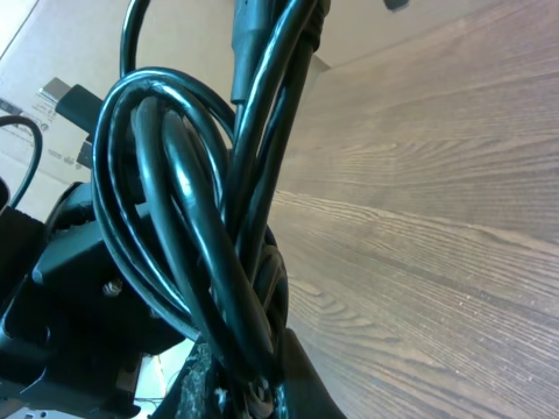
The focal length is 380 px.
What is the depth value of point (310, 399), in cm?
Close to 6cm.
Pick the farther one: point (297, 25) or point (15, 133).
The farther one is point (15, 133).
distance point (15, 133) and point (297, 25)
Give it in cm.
I'd say 92cm.
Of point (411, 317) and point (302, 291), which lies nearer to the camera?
Point (411, 317) sits closer.
